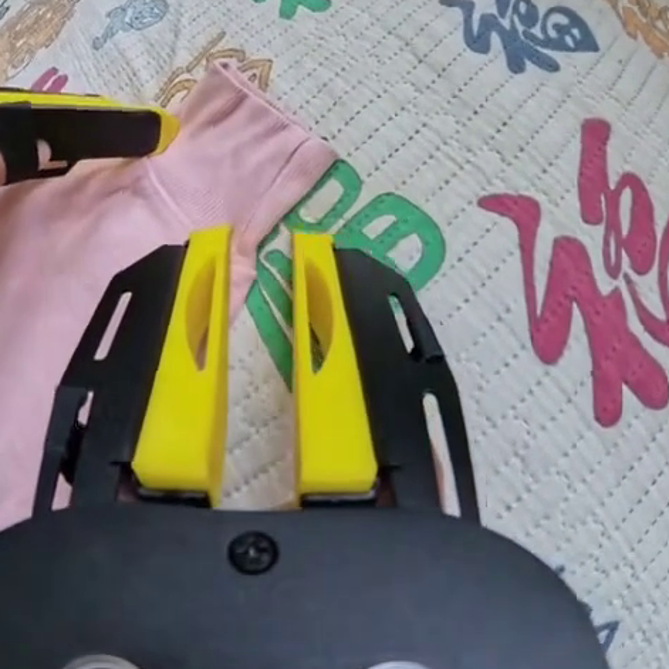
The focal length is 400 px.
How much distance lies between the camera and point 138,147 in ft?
0.58

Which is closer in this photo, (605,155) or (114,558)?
(114,558)

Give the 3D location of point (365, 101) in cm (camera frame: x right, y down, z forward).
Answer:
(2.1, -12.4, 19.3)

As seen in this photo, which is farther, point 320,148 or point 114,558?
point 320,148

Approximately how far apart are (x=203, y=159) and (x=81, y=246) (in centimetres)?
8.9

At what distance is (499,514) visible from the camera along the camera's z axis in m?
0.16

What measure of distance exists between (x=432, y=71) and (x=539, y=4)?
10.8 centimetres

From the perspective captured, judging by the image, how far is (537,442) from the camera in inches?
6.25

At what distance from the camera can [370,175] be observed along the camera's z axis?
7.33 inches

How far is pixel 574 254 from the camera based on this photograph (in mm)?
168

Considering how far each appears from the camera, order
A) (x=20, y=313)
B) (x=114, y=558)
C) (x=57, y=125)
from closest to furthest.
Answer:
1. (x=114, y=558)
2. (x=57, y=125)
3. (x=20, y=313)

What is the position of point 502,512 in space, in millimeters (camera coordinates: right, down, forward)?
(71, 75, 156)

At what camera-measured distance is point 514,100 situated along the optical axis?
0.18 m

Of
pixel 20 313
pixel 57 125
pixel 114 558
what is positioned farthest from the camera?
pixel 20 313

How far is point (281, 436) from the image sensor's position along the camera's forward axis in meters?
0.17

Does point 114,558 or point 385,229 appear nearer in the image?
point 114,558

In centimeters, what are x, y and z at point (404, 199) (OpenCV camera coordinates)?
(3.4, -6.2, 18.2)

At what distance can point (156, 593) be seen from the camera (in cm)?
4.5

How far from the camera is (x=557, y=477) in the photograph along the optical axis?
6.12 inches

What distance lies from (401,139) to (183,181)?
0.391 ft

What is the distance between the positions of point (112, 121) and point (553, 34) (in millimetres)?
268

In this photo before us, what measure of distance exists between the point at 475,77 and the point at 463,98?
18 millimetres

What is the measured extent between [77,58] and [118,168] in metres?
0.16
